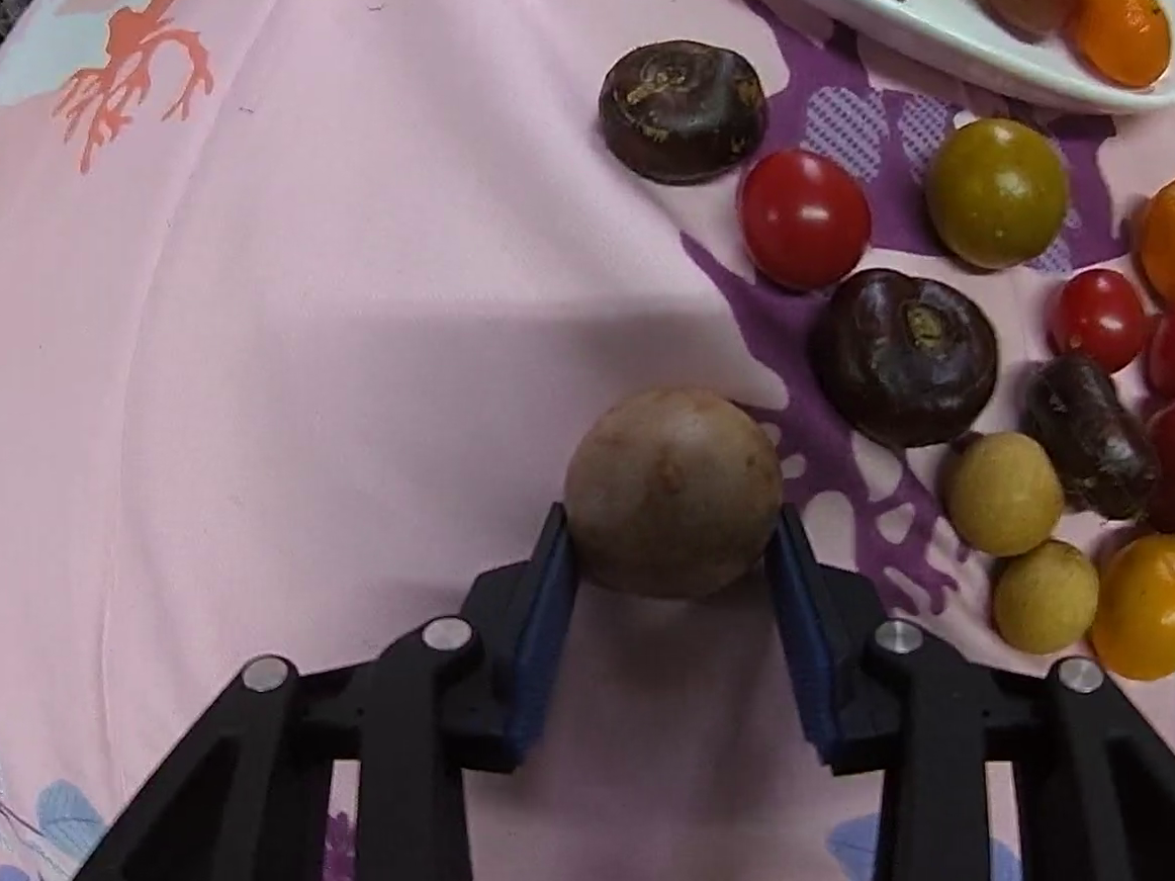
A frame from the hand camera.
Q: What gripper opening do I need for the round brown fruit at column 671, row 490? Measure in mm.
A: Best guess: 40 millimeters.
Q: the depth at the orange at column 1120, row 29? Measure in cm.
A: Depth: 15.8 centimeters.
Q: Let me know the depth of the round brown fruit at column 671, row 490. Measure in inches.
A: The round brown fruit at column 671, row 490 sits about 4.1 inches away.
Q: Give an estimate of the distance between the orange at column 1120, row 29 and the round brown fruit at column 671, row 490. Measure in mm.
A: That's roughly 224 millimeters.
